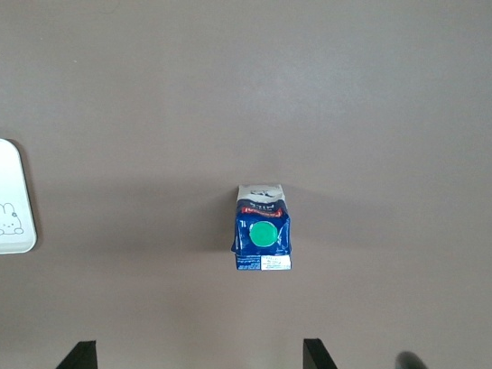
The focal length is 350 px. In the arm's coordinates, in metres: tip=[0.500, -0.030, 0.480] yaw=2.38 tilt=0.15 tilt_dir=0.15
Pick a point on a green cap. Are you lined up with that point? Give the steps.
Green cap: at (262, 232)
Going straight down, the gripper lands at: (238, 194)
Offset right in the image ≈ 0.035 m
Offset up in the image ≈ -0.027 m
Image right, in the arm's axes = (cos(yaw), sin(yaw)) = (cos(2.38), sin(2.38)) = (-0.724, 0.690)
Image up, in the arm's axes = (-sin(yaw), cos(yaw)) = (-0.690, -0.724)
Move = offset right · image right + offset up · image up = 0.035 · (-0.724, 0.690) + (-0.027) · (-0.690, -0.724) = (-0.007, 0.044) m
Target = tip + move = (0.500, -0.030) + (-0.007, 0.044) = (0.493, 0.014) m
Length of the move = √((-0.007)² + 0.044²) = 0.045 m
Lined up (within 0.02 m)? 0.045 ≥ 0.02, so no
